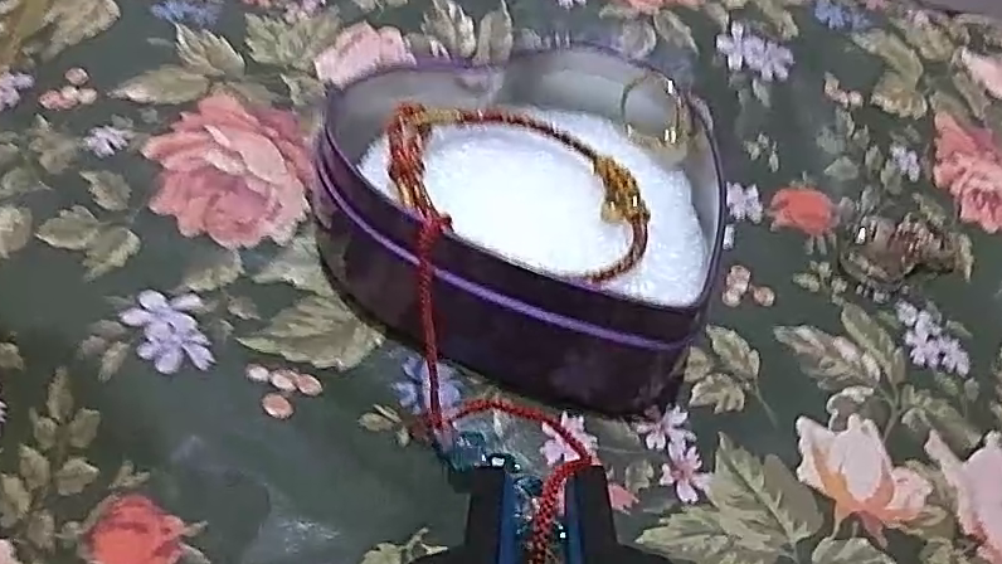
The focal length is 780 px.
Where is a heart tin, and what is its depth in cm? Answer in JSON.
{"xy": [494, 344], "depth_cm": 16.4}
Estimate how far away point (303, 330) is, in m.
0.169
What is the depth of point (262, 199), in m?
0.189
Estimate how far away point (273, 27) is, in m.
0.247
